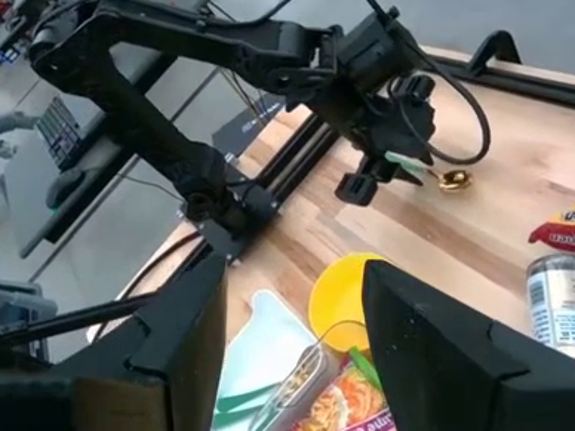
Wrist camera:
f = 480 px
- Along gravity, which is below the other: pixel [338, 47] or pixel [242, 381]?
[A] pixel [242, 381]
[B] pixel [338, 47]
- A
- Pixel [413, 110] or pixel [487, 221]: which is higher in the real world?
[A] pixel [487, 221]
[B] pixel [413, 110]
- B
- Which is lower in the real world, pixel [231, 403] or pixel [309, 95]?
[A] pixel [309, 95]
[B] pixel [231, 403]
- B
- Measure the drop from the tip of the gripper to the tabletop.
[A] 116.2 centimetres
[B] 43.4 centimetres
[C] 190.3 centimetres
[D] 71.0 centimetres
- B
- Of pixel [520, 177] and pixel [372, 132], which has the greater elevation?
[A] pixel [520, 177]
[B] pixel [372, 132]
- B
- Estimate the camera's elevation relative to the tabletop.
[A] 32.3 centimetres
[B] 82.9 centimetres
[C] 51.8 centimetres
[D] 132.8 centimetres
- C
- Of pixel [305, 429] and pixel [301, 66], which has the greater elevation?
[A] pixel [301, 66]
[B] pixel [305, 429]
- A
